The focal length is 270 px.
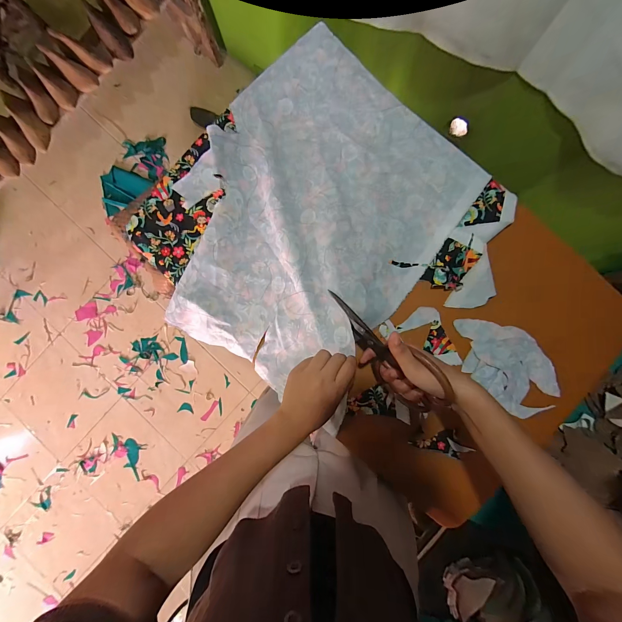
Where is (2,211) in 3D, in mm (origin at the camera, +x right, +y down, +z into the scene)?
(-1362, -441, 1201)

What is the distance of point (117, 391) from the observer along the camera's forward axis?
1167 mm

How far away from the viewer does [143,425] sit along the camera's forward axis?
1.167m

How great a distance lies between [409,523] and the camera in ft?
1.386

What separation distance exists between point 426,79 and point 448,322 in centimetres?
65.9

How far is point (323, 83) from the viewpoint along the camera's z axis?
46.0 cm

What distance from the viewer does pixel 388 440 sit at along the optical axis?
0.445 m

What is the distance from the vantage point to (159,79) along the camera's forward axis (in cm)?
113.8

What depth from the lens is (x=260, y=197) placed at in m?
0.457

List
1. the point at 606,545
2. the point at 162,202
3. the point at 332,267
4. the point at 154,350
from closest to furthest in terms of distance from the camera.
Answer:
1. the point at 606,545
2. the point at 332,267
3. the point at 162,202
4. the point at 154,350

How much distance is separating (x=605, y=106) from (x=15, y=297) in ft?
6.418

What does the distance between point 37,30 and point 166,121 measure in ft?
2.130

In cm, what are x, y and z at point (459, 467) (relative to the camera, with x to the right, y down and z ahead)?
(23.5, 24.8, 43.0)

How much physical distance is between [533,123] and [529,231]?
12.87 inches

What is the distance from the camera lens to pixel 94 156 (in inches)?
47.04

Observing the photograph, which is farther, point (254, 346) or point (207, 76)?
point (207, 76)

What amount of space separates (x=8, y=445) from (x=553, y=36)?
2.128m

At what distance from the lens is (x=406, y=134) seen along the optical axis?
1.486 feet

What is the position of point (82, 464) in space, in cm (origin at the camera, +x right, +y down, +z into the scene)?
(-96.6, 65.1, 115.2)

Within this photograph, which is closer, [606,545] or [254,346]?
[606,545]

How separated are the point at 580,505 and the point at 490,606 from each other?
0.433 m

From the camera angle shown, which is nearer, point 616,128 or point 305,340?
point 305,340

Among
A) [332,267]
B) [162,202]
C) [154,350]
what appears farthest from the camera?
[154,350]
